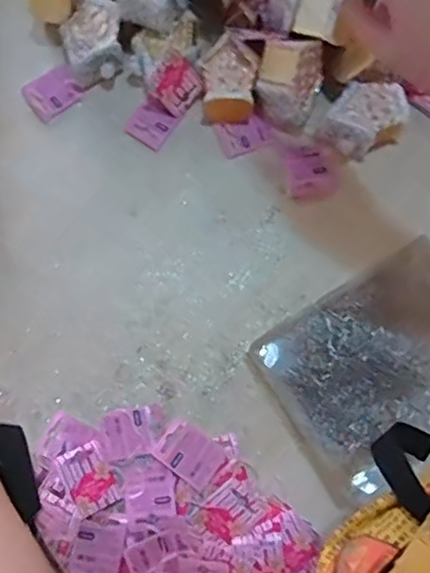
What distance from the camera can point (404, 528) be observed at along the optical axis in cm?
46.2

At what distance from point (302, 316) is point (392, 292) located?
97mm

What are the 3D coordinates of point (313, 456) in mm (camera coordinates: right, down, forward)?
(93, 164, 591)

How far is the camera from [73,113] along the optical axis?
64.9 centimetres

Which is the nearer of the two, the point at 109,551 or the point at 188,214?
the point at 109,551

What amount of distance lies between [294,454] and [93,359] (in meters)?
0.216

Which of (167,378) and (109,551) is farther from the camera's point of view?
(167,378)

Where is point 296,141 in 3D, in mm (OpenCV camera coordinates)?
(87, -157, 672)

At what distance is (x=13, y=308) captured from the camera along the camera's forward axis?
604mm

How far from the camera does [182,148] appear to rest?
2.160ft

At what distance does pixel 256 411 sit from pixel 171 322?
0.401ft

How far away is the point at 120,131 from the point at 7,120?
121 mm

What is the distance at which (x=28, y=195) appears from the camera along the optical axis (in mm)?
623

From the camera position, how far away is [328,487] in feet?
1.913

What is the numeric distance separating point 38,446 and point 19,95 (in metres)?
0.372

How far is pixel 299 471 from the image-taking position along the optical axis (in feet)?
1.926

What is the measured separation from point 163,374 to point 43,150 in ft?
0.879

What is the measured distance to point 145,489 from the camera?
0.561 m

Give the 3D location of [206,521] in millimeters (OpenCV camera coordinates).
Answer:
(-9, 219, 564)

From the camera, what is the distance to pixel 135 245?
631 millimetres
